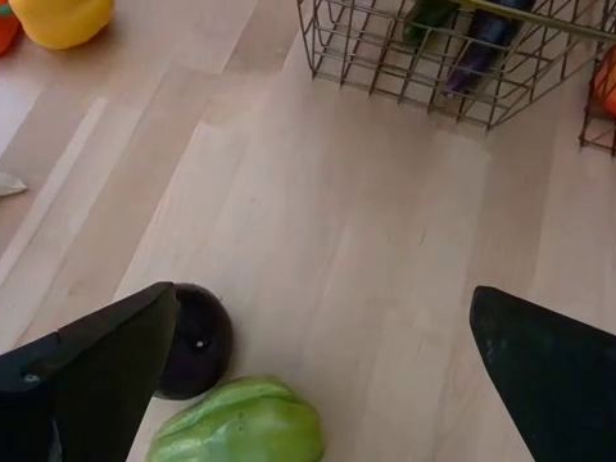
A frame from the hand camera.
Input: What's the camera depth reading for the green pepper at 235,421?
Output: 21.5 cm
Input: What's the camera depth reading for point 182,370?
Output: 22.8 cm
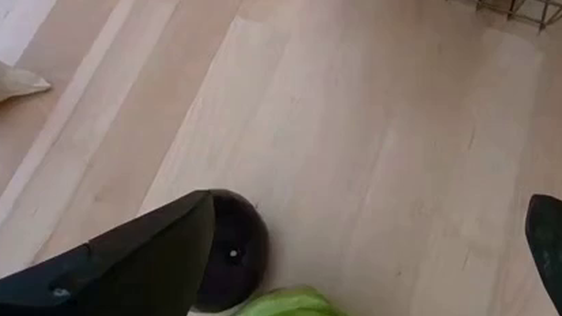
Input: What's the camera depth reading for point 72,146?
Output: 31.9 cm
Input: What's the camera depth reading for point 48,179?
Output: 31.4 cm
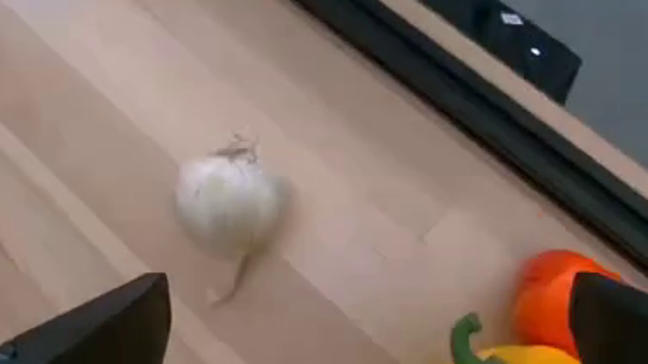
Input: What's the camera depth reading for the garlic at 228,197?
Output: 22.7 cm
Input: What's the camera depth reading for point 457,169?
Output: 25.8 cm
